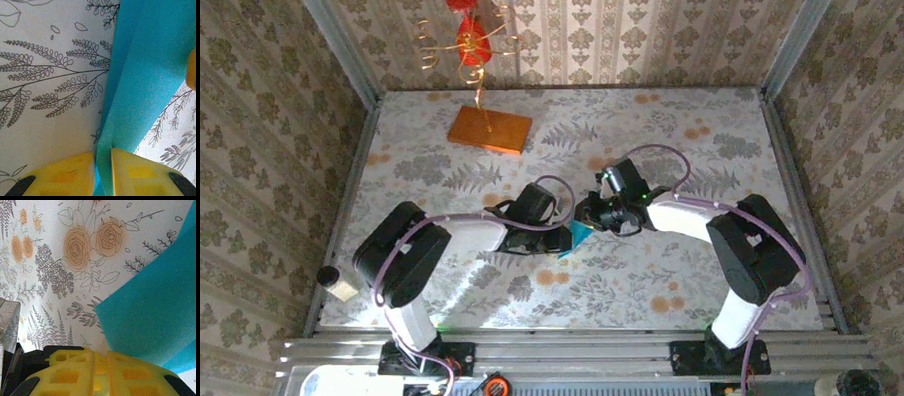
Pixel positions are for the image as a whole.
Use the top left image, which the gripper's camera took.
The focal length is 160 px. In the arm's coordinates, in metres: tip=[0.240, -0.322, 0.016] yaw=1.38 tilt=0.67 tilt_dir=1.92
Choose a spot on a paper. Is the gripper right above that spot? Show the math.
Paper: at (146, 81)
Where the gripper would land: (101, 156)
Gap right in the picture ≈ 0.025 m
Gap up in the picture ≈ 0.043 m
Picture right, in the arm's axes = (cos(yaw), sin(yaw)) = (cos(1.38), sin(1.38)) = (0.190, 0.982)
Picture up, in the arm's axes = (-sin(yaw), cos(yaw)) = (-0.982, 0.190)
Move = gap right × picture right + gap up × picture up = 0.025 × (0.190, 0.982) + 0.043 × (-0.982, 0.190) = (-0.037, 0.033) m
New position = tip + move = (0.240, -0.322) + (-0.037, 0.033) = (0.203, -0.289) m
Distance to move = √((-0.037)² + 0.033²) = 0.050 m
Lined up (within 0.02 m)? 0.050 ≥ 0.02, so no
